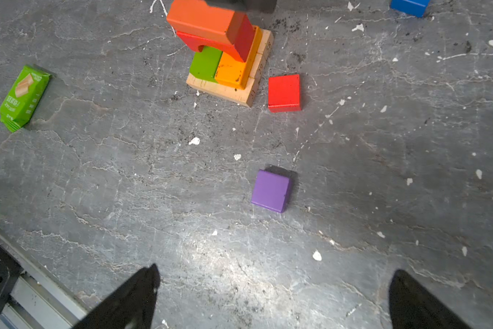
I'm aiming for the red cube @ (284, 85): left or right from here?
right
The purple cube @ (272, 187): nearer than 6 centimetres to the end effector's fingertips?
nope
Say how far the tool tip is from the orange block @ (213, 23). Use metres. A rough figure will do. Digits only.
0.17
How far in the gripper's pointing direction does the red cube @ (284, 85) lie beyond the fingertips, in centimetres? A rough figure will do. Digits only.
17
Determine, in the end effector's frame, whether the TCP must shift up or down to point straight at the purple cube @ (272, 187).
down
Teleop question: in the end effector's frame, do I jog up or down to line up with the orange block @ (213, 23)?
up
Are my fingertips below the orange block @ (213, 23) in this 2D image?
yep
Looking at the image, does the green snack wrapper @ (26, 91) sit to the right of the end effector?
nope
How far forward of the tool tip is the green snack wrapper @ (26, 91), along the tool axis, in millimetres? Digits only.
258
